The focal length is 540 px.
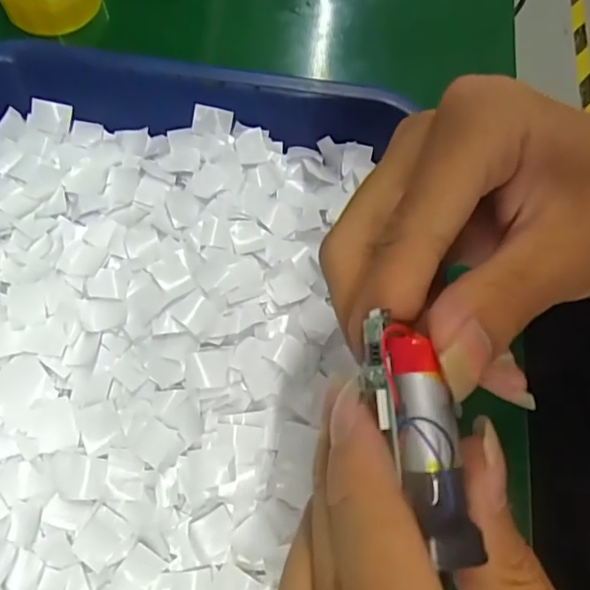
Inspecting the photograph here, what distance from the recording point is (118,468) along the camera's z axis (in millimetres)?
220

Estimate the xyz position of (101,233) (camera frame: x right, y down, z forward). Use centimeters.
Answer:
(-8.8, -2.8, 24.2)

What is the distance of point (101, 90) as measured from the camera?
27.3cm

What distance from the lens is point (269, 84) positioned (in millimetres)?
270

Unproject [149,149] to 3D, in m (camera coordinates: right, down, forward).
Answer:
(-0.076, -0.077, 0.278)

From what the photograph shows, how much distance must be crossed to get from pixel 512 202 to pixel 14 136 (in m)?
0.248

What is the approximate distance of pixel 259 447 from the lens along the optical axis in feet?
0.753

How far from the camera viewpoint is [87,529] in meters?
0.219

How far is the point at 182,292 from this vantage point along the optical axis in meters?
0.235

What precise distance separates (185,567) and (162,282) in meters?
0.115

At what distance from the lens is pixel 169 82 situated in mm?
269

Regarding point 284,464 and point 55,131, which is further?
point 55,131

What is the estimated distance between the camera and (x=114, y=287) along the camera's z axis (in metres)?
0.229

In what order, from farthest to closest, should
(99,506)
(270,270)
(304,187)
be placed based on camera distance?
(304,187) → (270,270) → (99,506)

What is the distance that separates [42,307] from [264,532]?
0.131 metres

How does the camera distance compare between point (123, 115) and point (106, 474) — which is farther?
point (123, 115)

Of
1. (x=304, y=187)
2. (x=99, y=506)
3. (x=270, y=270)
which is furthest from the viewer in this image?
(x=304, y=187)

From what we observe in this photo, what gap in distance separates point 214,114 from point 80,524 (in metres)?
0.199

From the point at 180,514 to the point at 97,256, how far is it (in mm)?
115

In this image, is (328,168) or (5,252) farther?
(328,168)

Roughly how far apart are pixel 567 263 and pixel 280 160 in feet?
0.566

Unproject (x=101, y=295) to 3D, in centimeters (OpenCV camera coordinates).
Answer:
(-8.2, 0.0, 22.7)

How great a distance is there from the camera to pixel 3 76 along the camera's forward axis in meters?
0.263
